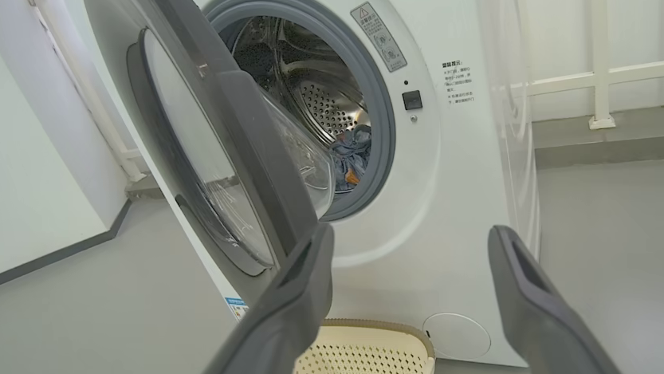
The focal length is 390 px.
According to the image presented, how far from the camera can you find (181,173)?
2.082 ft

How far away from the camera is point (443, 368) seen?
2.077 ft

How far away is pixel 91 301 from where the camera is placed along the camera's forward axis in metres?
1.311

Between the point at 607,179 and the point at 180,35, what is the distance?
1103 mm

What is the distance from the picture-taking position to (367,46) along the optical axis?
1.451ft

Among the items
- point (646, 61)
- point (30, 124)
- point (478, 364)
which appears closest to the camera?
point (478, 364)

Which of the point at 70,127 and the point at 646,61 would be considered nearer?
the point at 646,61

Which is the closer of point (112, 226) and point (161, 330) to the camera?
point (161, 330)

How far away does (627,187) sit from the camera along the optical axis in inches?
35.21

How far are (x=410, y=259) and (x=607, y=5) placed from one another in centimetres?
97.5

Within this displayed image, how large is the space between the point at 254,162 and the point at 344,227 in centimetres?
35.2

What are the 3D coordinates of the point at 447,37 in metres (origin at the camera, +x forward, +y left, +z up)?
(0.379, -0.117, 0.153)

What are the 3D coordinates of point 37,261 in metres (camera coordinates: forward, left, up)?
(1.703, 1.138, -0.290)

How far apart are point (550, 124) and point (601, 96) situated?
0.607 feet

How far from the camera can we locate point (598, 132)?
3.412 feet

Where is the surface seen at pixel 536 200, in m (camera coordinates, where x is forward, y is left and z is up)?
(0.727, -0.404, -0.028)

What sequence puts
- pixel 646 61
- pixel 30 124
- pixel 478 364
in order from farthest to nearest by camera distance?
1. pixel 30 124
2. pixel 646 61
3. pixel 478 364

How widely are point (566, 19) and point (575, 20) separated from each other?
0.085 feet

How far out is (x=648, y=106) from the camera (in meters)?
1.076

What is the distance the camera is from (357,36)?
441mm

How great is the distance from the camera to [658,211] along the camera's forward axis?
78.4cm

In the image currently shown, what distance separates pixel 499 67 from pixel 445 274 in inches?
11.31

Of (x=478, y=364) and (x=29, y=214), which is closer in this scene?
(x=478, y=364)
